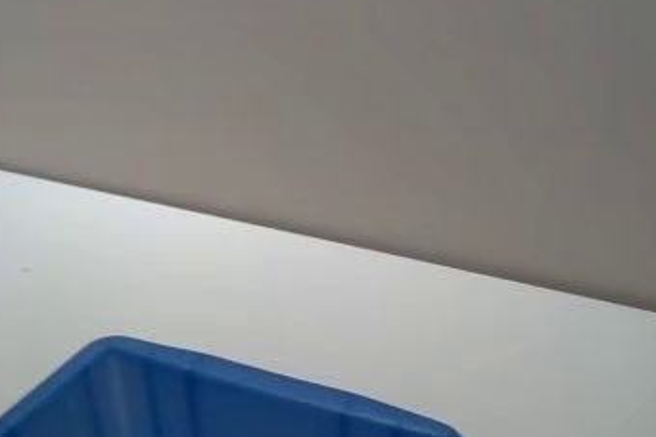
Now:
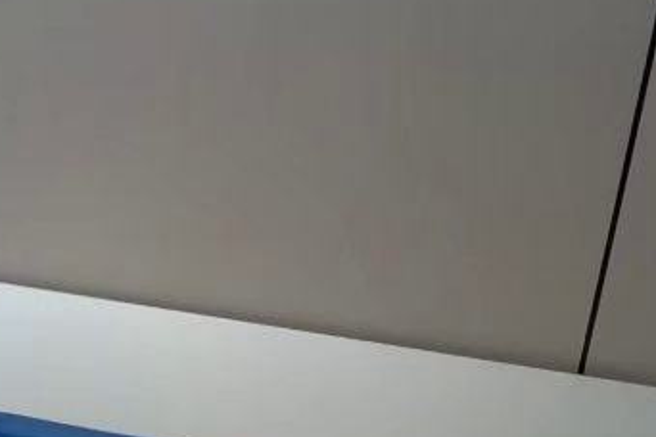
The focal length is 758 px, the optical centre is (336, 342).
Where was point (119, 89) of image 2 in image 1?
[302, 12]
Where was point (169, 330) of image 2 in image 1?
[338, 265]
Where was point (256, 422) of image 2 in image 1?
[429, 369]
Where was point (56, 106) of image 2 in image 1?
[236, 29]
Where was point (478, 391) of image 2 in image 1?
out of view
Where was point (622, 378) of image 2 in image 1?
out of view
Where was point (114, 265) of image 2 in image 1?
[283, 194]
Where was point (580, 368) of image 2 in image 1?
out of view
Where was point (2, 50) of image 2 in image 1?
out of view
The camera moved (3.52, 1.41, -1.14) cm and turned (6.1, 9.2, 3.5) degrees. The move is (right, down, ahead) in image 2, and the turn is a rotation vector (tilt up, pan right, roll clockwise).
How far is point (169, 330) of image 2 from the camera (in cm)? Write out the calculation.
Same point in image 1: (338, 265)
Lens distortion: small
Without the rotation = (338, 265) rotated by (-6.1, -9.2, -3.5) degrees = (213, 349)
Disparity in x = 213 - 169 = 44 px
Pixels from centre = 213 - 336 = -123 px
Depth = (focal length · move right - pixels from centre · move ahead) / disparity = (758 · 3.52 - (-123) · (-1.14)) / 44 = (2668.16 - 140.22) / 44 = 2527.94 / 44 = 57.5 cm
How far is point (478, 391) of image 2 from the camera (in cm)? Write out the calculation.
Same point in image 1: out of view, so can't triangulate
Depth by eye ≈ 51.0 cm
